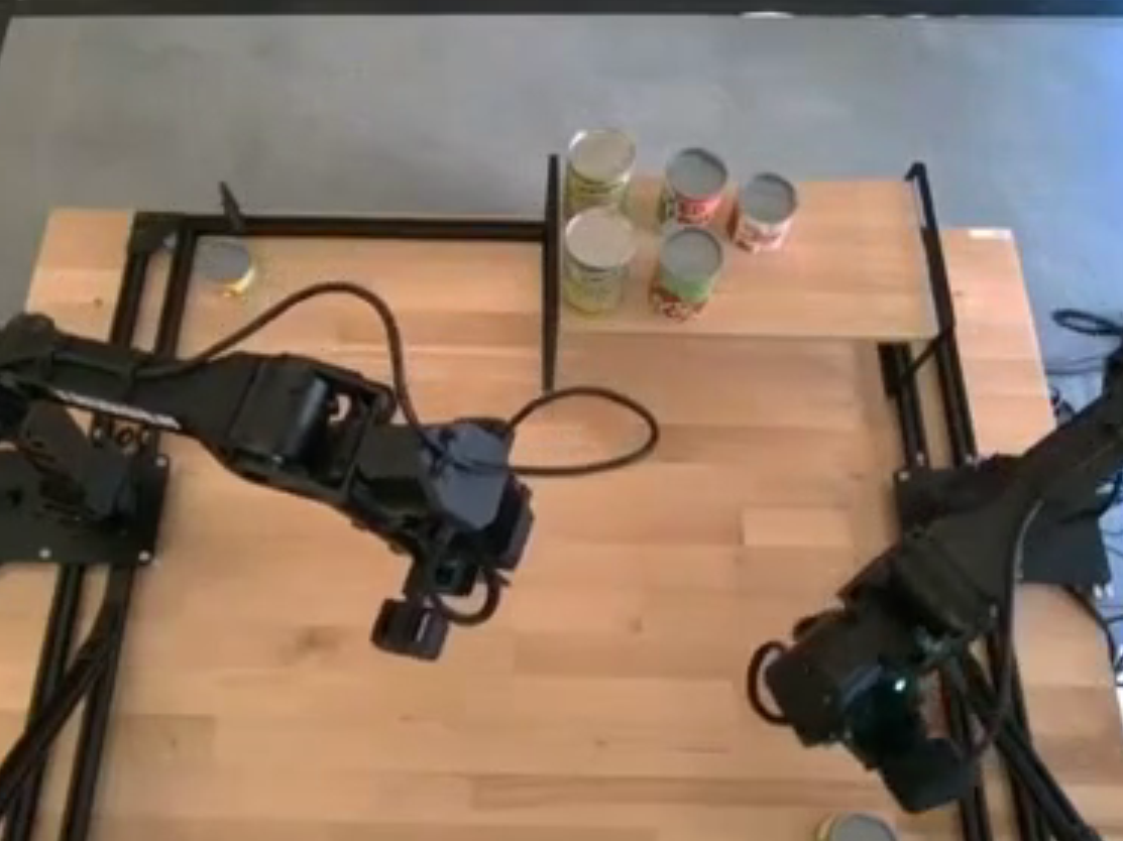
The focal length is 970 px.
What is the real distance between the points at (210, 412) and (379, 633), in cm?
19.8
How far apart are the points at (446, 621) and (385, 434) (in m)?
0.16
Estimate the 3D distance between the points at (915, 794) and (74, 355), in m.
0.66
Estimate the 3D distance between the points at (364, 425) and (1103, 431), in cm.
49.0
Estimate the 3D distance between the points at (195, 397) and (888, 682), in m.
0.54
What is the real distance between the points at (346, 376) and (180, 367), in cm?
10.3
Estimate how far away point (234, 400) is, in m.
0.57
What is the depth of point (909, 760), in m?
0.72
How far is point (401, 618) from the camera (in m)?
0.66
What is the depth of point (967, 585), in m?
0.64
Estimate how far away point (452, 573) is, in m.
0.67
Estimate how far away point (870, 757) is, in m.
0.76
